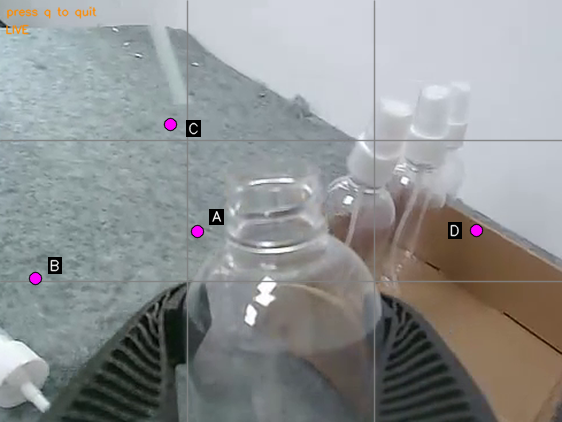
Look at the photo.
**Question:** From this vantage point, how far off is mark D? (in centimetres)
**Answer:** 35.5 centimetres

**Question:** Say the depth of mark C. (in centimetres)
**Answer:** 49.2 centimetres

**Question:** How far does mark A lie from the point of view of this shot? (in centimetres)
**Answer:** 36.5 centimetres

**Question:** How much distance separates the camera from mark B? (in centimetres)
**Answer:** 29.8 centimetres

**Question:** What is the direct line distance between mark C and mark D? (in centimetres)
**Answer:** 29.2 centimetres

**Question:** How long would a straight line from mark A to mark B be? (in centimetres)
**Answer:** 10.6 centimetres

